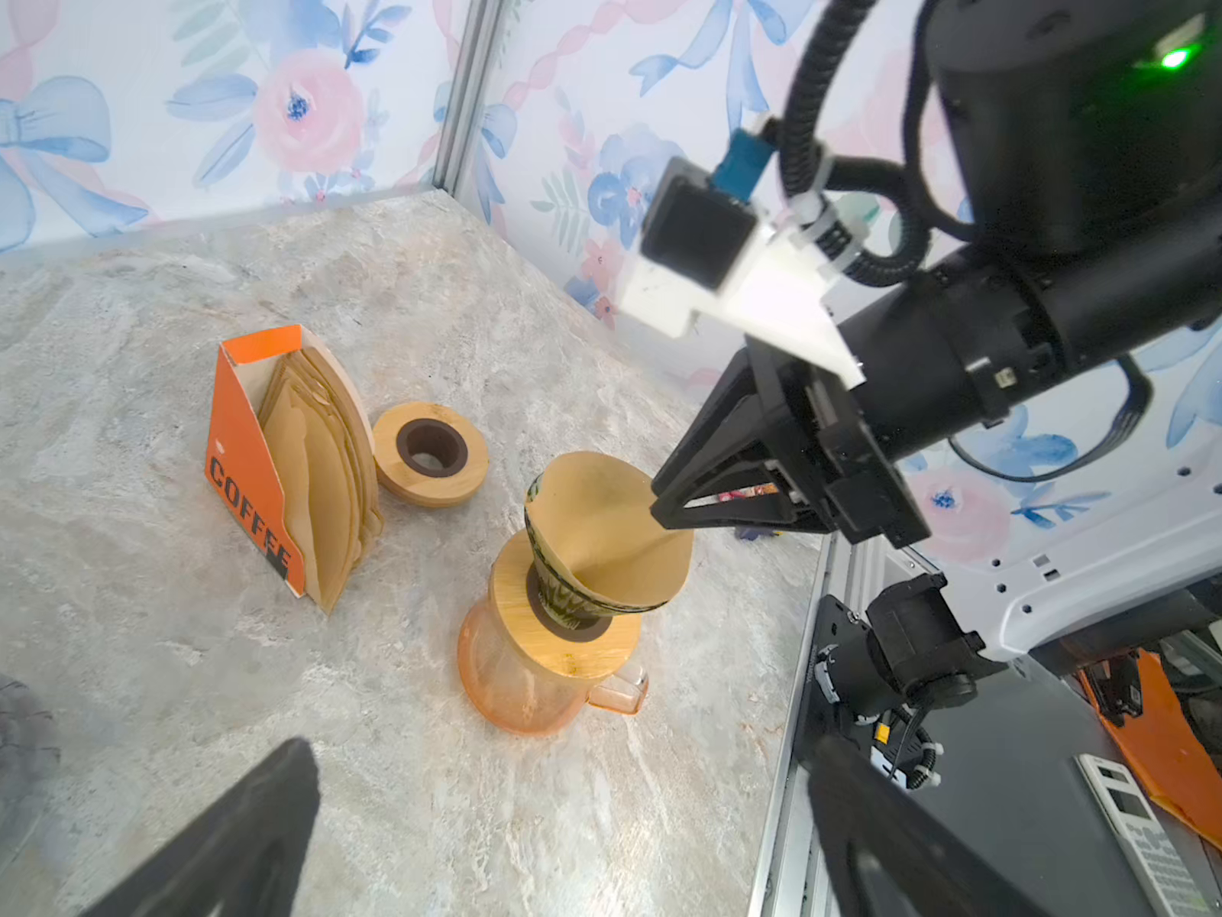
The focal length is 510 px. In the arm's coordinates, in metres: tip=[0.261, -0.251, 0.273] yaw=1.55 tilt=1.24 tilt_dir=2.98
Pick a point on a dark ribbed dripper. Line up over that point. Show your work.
Dark ribbed dripper: pixel (561, 591)
Where the gripper would land: (371, 907)
Error right in the image ≈ 0.052 m
Error up in the image ≈ 0.114 m
Image right, in the arm's axes = (cos(yaw), sin(yaw)) = (cos(1.55), sin(1.55)) = (0.021, 1.000)
Image up, in the arm's axes = (-sin(yaw), cos(yaw)) = (-1.000, 0.021)
Move = error right × image right + error up × image up = 0.052 × (0.021, 1.000) + 0.114 × (-1.000, 0.021) = (-0.113, 0.054) m
New position = tip + move = (0.261, -0.251) + (-0.113, 0.054) = (0.148, -0.197) m
Length of the move = √((-0.113)² + 0.054²) = 0.125 m
Lined up to begin with (within 0.02 m)? 0.125 ≥ 0.02, so no
